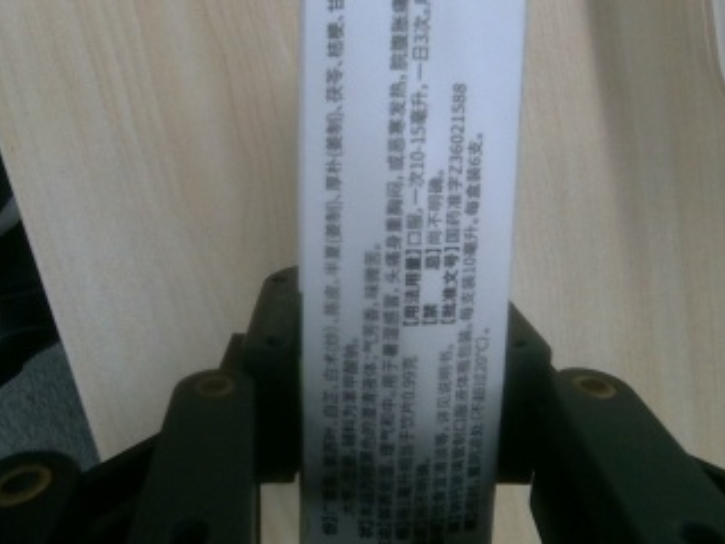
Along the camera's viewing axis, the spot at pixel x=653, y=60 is 15.8 cm out.
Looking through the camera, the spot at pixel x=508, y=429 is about 8.0 cm away.
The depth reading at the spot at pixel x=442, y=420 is 7.2 cm.
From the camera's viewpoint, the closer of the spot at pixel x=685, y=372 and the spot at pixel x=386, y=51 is the spot at pixel x=386, y=51.
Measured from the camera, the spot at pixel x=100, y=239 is 15.5 cm away.
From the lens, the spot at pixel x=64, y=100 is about 14.6 cm away.
